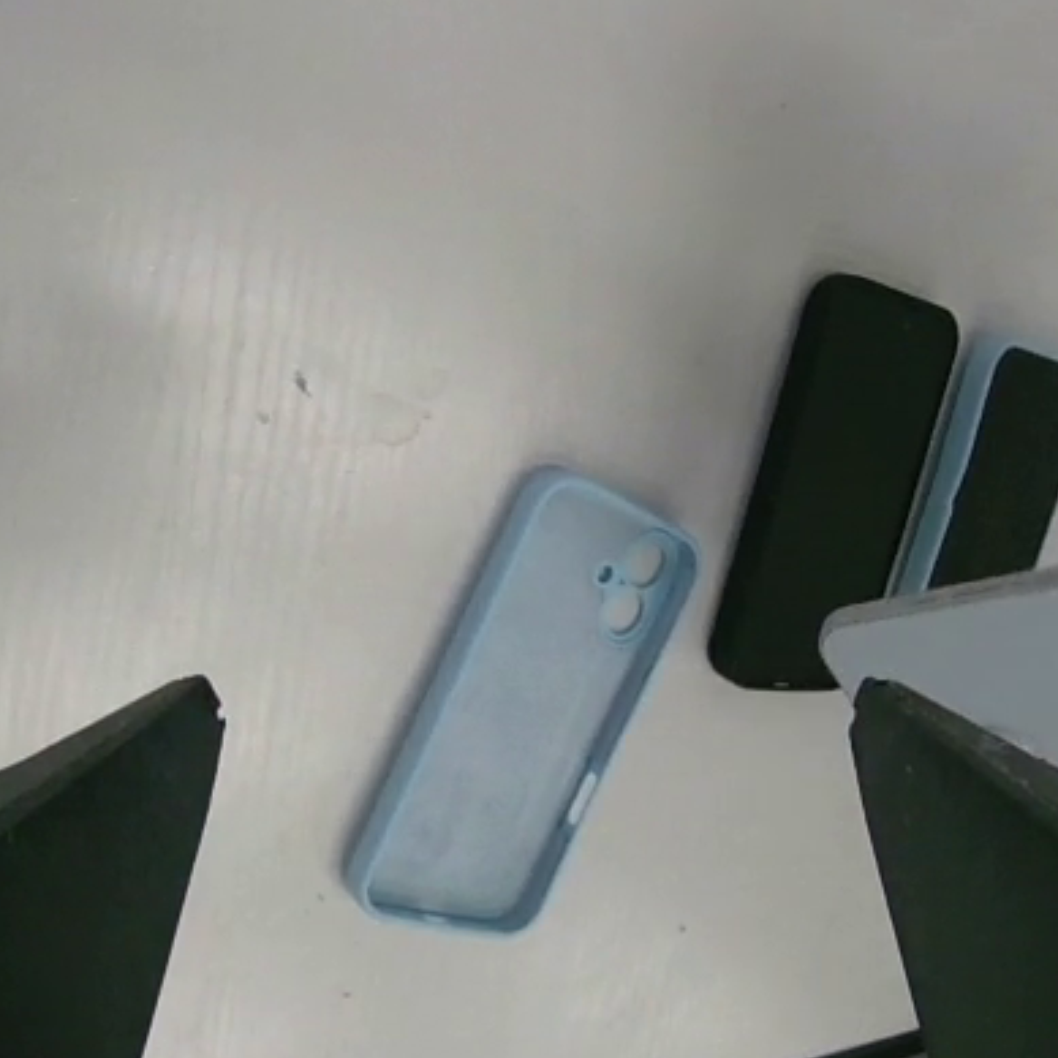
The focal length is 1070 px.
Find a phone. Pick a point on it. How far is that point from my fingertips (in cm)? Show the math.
Where the fingertips would meet: pixel (533, 700), depth ≈ 14.9 cm
Phone: pixel (874, 349), depth ≈ 37.8 cm
Ahead = object depth - fingertip depth = 37.8 - 14.9 = 22.9 cm
Right of the fingertips ≈ 11.8 cm
Down from the fingertips ≈ -9.8 cm
Distance = sqrt(ahead^2 + right^2 + down^2) = sqrt(22.9^2 + 11.8^2 + (-9.8)^2) = 27.6 cm
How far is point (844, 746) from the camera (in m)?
0.454
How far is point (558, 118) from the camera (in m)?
0.297
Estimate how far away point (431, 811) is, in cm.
34.0
